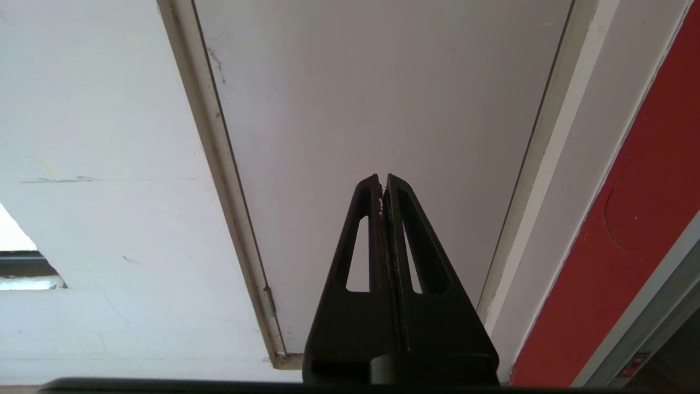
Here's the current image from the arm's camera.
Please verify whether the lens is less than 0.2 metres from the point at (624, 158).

no

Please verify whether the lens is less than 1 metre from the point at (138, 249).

yes

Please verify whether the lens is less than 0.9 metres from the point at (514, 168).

yes

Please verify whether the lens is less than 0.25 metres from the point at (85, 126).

no

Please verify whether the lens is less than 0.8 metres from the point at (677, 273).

yes

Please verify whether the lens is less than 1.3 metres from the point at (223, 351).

yes

